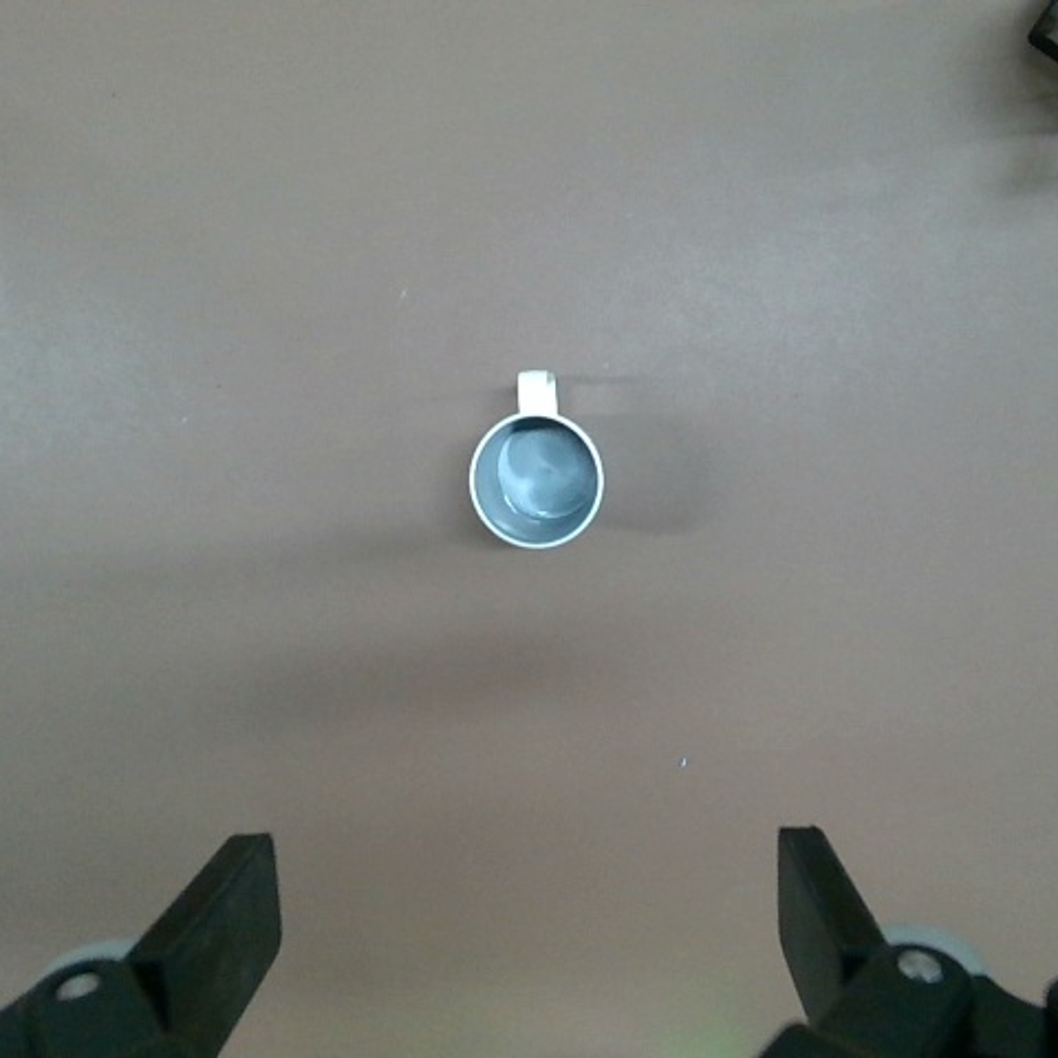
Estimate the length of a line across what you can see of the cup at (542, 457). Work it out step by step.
Real size: about 9.6 cm
Opposite edges: (471, 499), (586, 433)
Apparent size = sqrt((586 - 471)^2 + (499 - 433)^2) = 133 px
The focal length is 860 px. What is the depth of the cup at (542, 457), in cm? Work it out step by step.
Distance from the camera = focal length * real size / apparent size = 860 * 9.6 / 133 = 62.1 cm
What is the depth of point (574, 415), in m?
0.61
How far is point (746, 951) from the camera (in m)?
0.67
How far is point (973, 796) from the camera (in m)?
0.64
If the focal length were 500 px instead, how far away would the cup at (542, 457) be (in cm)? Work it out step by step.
Distance from the camera = focal length * real size / apparent size = 500 * 9.6 / 133 = 36.1 cm
